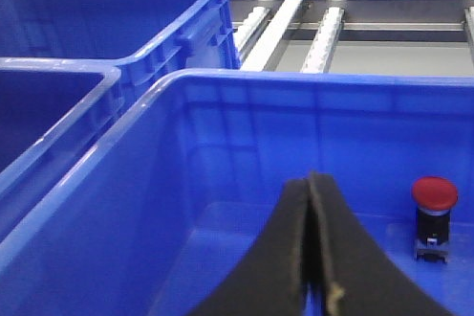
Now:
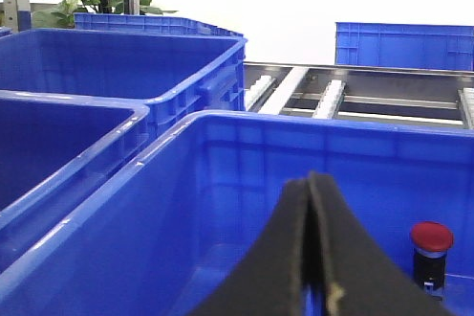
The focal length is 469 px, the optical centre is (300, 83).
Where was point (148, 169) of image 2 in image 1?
[120, 146]
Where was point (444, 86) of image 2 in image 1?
[450, 6]
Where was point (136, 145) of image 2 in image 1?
[110, 112]
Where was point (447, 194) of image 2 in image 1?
[451, 147]
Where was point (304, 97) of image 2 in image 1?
[301, 27]
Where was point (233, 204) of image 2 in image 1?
[224, 165]
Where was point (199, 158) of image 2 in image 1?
[181, 122]
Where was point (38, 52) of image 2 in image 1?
[11, 1]
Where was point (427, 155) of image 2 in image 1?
[428, 107]
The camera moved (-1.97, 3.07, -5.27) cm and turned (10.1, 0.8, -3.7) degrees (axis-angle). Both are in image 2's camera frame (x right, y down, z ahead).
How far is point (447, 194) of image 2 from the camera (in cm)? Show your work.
In image 1: (451, 147)
Lens distortion: small
Corrected for the turn = (451, 147) rotated by (-10.1, -0.8, 3.7) degrees = (443, 244)
Parallax in y = 244 - 194 = 50 px
Pixels from centre = 244 - 83 = 161 px
Depth = (focal length × move down - pixels from centre × move ahead) / parallax = (469 × 3.07 - 161 × (-5.27)) / 50 = (1439.83 - (-848.47)) / 50 = 2288.3 / 50 = 45.8 cm
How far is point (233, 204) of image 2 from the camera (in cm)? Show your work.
In image 1: (224, 165)
Lens distortion: small
Corrected for the turn = (224, 165) rotated by (-10.1, -0.8, 3.7) degrees = (205, 248)
Parallax in y = 248 - 204 = 44 px
Pixels from centre = 248 - 83 = 165 px
Depth = (focal length × move down - pixels from centre × move ahead) / parallax = (469 × 3.07 - 165 × (-5.27)) / 44 = (1439.83 - (-869.55)) / 44 = 2309.38 / 44 = 52.5 cm
